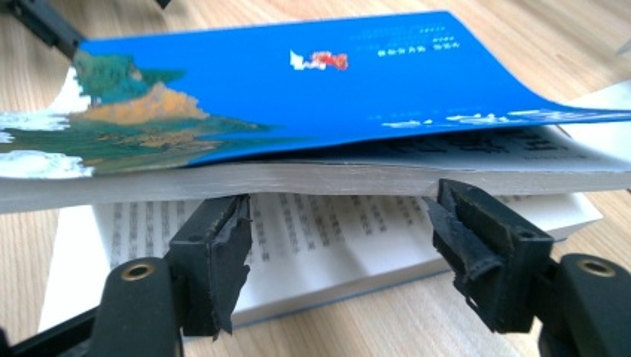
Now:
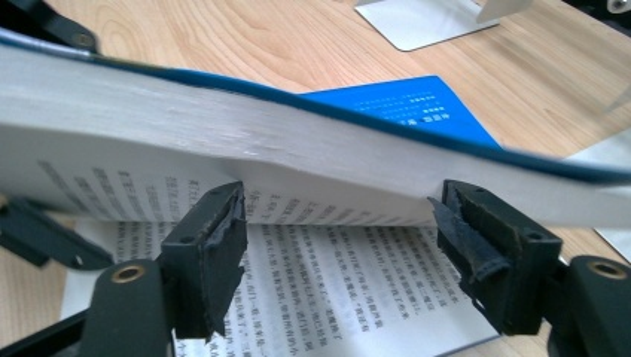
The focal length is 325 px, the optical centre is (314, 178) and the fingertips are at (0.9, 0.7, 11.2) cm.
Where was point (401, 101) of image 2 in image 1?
[409, 31]
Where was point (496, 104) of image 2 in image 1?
[506, 48]
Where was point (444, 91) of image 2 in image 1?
[455, 26]
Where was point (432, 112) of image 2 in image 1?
[442, 41]
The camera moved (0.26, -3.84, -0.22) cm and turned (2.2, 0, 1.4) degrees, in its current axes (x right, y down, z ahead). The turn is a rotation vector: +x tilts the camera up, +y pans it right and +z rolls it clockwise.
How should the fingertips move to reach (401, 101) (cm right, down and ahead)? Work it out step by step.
In image 1: (409, 31)
Lens distortion: small
Without the rotation = (409, 31) rotated by (-2.2, 0, -1.4) degrees = (404, 44)
Shift in y = 44 - 101 = -57 px
Pixels from centre = 44 - 178 = -134 px
Depth = (focal length * move down - pixels from centre * move ahead) / shift = (325 * (-3.84) - (-134) * (-0.22)) / (-57) = (-1248 - 29.48) / (-57) = -1277.48 / (-57) = 22.4 cm
Right of the camera = (x - centre x) * depth / focal length = (401 - 314) * 22.4 / 325 = 6.0 cm
Down from the camera = (y - centre y) * depth / focal length = (101 - 178) * 22.4 / 325 = -5.3 cm
Offset = (right, down, depth) - fingertips = (6.0, -5.3, 22.4) - (0.9, 0.7, 11.2) = (5.1, -6.0, 11.2) cm
Would the fingertips close on that exact spot? no
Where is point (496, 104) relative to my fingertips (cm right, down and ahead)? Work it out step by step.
In image 1: (506, 48)
Lens distortion: small
Without the rotation = (506, 48) rotated by (-2.2, 0, -1.4) degrees = (500, 58)
Shift in y = 58 - 104 = -46 px
Pixels from centre = 58 - 178 = -120 px
Depth = (focal length * move down - pixels from centre * move ahead) / shift = (325 * (-3.84) - (-120) * (-0.22)) / (-46) = (-1248 - 26.4) / (-46) = -1274.4 / (-46) = 27.7 cm
Right of the camera = (x - centre x) * depth / focal length = (496 - 314) * 27.7 / 325 = 15.5 cm
Down from the camera = (y - centre y) * depth / focal length = (104 - 178) * 27.7 / 325 = -6.3 cm
Offset = (right, down, depth) - fingertips = (15.5, -6.3, 27.7) - (0.9, 0.7, 11.2) = (14.6, -7.0, 16.5) cm
Would the fingertips close on that exact spot? no
